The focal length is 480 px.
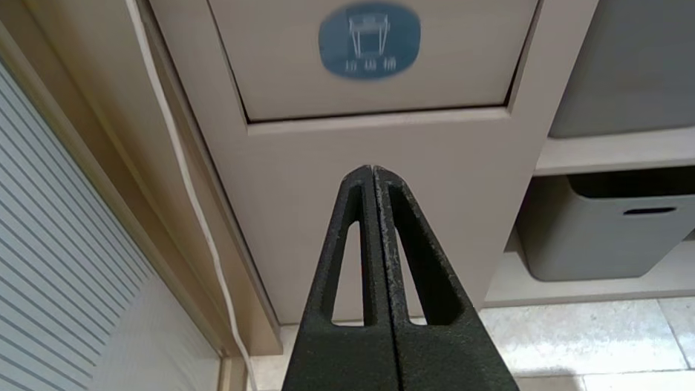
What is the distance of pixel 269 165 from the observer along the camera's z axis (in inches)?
23.84

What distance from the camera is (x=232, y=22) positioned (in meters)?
0.451

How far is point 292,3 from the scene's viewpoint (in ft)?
1.441

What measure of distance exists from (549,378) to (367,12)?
790mm

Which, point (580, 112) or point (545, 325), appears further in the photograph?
point (545, 325)

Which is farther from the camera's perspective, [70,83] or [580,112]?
[580,112]

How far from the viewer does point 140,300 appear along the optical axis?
560 mm

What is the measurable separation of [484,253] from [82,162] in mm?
610

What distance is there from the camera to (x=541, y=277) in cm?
99.8

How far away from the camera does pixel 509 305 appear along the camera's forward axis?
39.88 inches

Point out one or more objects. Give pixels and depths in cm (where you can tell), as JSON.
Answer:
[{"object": "blue oval sticker", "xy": [368, 41], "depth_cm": 48.2}, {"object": "white cable", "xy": [173, 133]}]

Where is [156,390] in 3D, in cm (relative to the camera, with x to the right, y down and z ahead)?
(-23.9, 24.3, 59.2)

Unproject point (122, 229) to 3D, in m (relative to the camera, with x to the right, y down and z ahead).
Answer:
(-0.248, 0.037, 0.523)

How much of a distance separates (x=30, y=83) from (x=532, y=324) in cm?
95.0

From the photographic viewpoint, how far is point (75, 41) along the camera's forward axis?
0.390 metres

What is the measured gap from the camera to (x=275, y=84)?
524mm

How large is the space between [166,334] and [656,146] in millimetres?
708
